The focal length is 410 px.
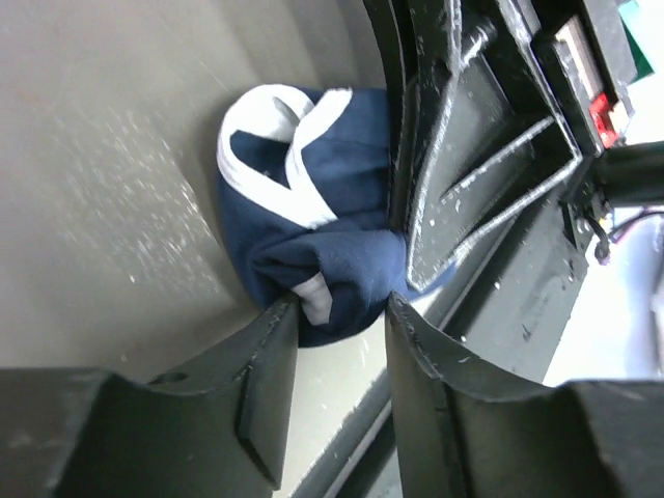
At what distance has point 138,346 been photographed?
0.120 metres

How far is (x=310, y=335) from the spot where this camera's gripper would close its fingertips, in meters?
0.017

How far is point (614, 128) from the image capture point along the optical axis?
0.138 m

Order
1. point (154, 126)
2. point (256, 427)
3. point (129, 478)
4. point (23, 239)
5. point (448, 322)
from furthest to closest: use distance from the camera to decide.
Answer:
point (448, 322), point (154, 126), point (23, 239), point (256, 427), point (129, 478)

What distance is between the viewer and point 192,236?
13.1cm

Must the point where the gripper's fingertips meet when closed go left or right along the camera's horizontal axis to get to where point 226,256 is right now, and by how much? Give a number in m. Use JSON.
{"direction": "left", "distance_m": 0.039}

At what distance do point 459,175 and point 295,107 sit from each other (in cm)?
6.5

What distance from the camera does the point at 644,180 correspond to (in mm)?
368

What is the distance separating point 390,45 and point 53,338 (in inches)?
5.56

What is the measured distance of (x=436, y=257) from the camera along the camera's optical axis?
162mm

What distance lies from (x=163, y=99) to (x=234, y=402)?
99 mm

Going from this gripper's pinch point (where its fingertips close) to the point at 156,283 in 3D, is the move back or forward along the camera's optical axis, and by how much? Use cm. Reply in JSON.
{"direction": "back", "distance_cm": 2.6}

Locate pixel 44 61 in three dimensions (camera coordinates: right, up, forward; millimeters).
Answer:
(-75, 48, 102)

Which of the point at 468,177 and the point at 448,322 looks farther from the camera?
the point at 448,322

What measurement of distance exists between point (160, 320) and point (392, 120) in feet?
0.363

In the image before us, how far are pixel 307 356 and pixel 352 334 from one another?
2.8cm

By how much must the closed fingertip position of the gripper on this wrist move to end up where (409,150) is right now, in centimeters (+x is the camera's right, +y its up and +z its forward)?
(2.6, 5.6, 0.0)

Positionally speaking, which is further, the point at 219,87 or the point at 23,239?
the point at 219,87

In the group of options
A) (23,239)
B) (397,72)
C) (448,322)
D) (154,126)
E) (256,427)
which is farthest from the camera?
(448,322)

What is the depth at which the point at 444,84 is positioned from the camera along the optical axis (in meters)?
0.128

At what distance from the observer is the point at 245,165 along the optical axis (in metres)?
0.131

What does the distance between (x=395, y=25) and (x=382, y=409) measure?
0.593 feet

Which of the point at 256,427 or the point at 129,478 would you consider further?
the point at 256,427

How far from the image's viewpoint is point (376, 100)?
0.161 m

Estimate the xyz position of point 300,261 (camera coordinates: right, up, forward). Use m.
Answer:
(-0.012, -0.004, 0.137)

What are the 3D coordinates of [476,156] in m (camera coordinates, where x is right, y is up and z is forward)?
(0.052, 0.035, 0.150)

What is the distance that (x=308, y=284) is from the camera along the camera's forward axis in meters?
0.139
